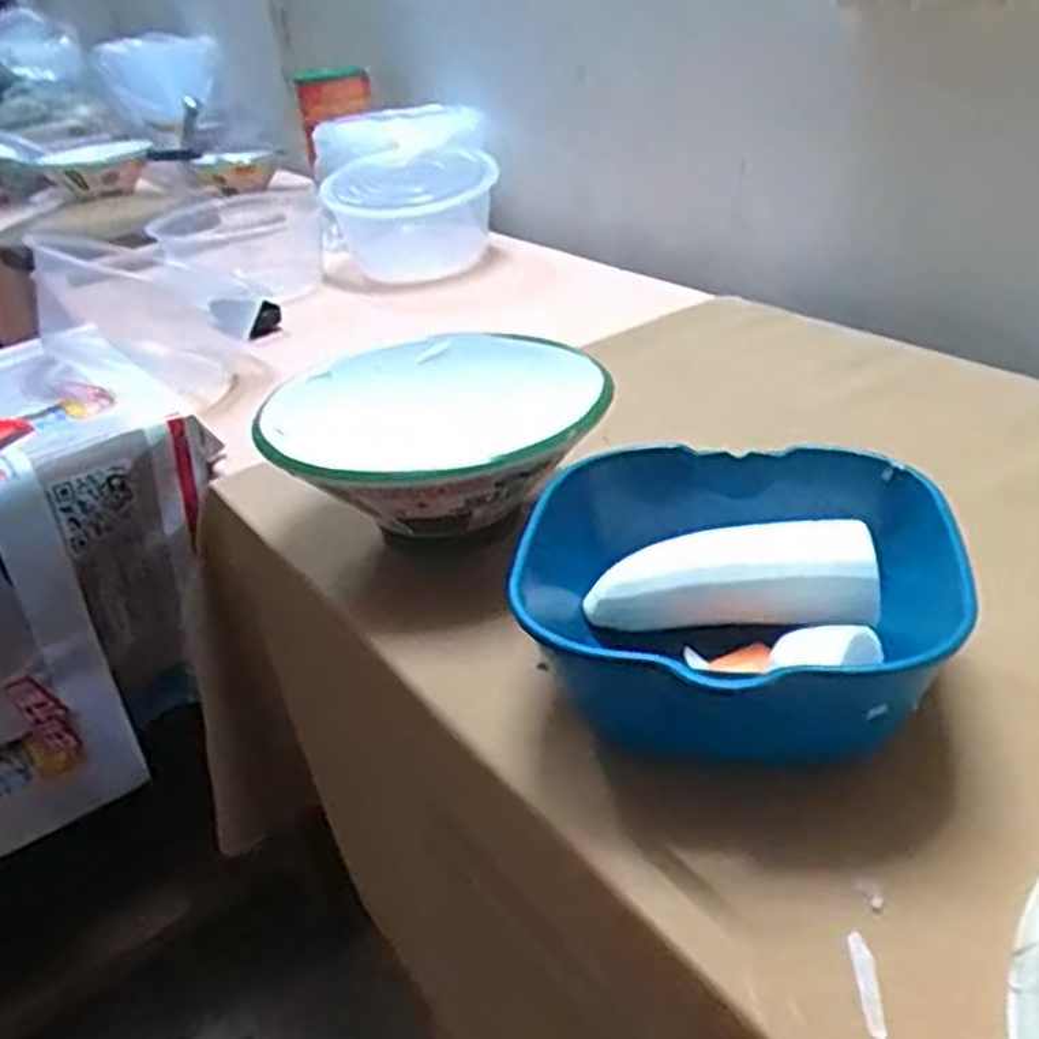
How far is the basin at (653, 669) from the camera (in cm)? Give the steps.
Edge pixels: (508, 605), (977, 605)
Physical size ≈ 25.2 cm
Size in pixels = 977 − 508 = 469 px
Focal length ≈ 990 px
Depth = focal length × physical size ÷ size in pixels = 990 × 25.2 ÷ 469 = 53.2 cm
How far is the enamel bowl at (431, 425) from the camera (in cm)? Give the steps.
Edge pixels: (258, 452), (611, 375)
Physical size ≈ 25.0 cm
Size in pixels = √((611 − 258)² + (452 − 375)²) = 361 px
Depth = focal length × physical size ÷ size in pixels = 990 × 25.0 ÷ 361 = 68.6 cm
